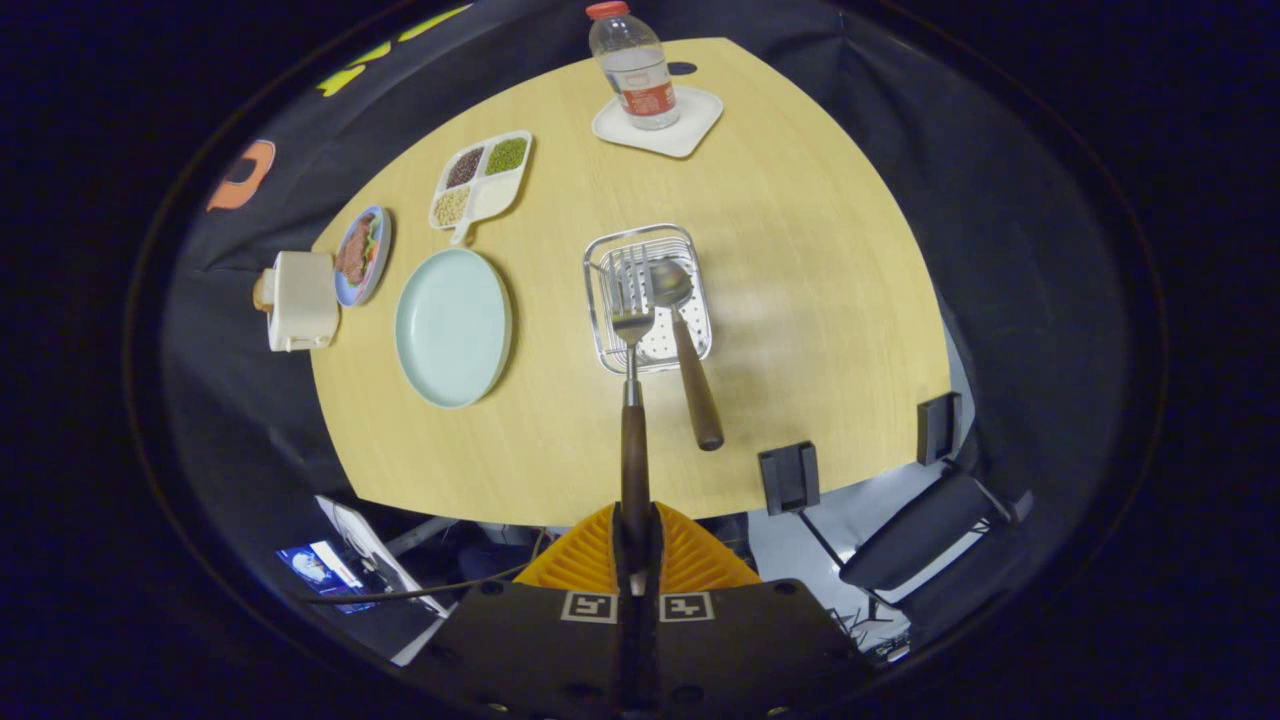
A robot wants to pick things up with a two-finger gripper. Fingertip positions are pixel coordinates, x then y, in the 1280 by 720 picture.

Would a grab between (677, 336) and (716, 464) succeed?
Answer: Yes

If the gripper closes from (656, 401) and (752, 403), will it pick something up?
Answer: Yes

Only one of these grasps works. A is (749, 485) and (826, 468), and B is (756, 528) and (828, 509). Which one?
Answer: A

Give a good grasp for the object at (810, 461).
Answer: [[751, 485], [824, 468]]

